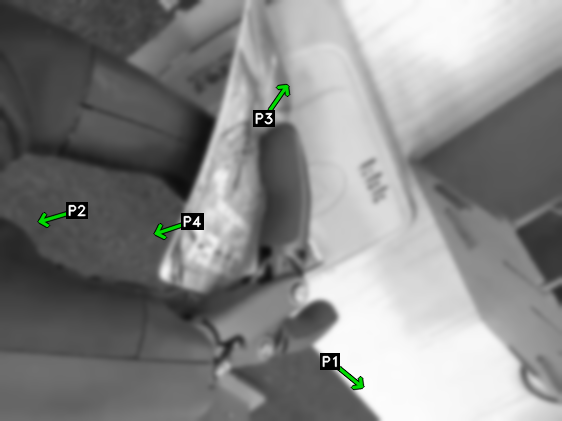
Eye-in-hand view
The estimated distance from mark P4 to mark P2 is 310 millimeters.
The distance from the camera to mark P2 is 993 millimeters.
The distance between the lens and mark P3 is 151 millimeters.
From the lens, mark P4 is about 1083 millimeters away.
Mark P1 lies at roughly 304 millimeters from the camera.
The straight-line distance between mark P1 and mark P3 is 251 millimeters.
